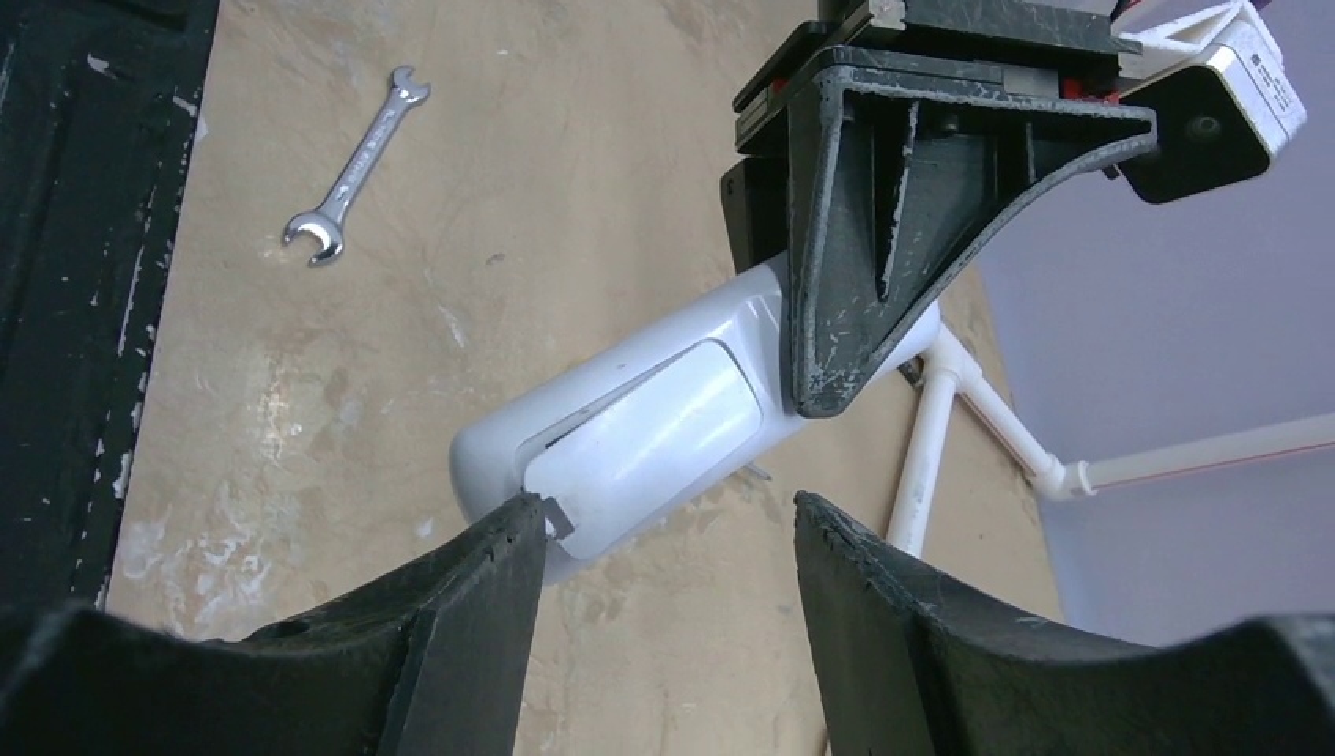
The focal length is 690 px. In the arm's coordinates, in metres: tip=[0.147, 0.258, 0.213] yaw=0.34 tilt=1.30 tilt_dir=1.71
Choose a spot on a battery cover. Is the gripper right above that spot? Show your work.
Battery cover: at (654, 429)
Where the gripper would land: (625, 524)
Offset right in the picture ≈ 0.001 m
Offset up in the picture ≈ 0.022 m
Picture right, in the arm's axes = (cos(yaw), sin(yaw)) = (cos(0.34), sin(0.34)) = (0.943, 0.333)
Picture up, in the arm's axes = (-sin(yaw), cos(yaw)) = (-0.333, 0.943)
Move = offset right × picture right + offset up × picture up = 0.001 × (0.943, 0.333) + 0.022 × (-0.333, 0.943) = (-0.006, 0.021) m
Target = tip + move = (0.147, 0.258) + (-0.006, 0.021) = (0.141, 0.279) m
Distance to move = √((-0.006)² + 0.021²) = 0.022 m
Lined up (within 0.02 m)? 0.022 ≥ 0.02, so no
